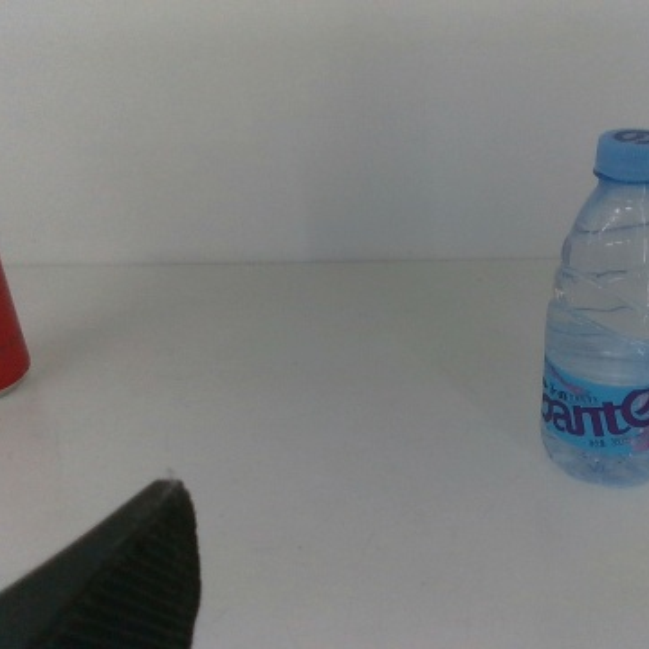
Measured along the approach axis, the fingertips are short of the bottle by 24 cm.
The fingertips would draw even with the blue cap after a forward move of 24 cm.
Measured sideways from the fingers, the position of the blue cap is 9 cm right.
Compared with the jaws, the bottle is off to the right.
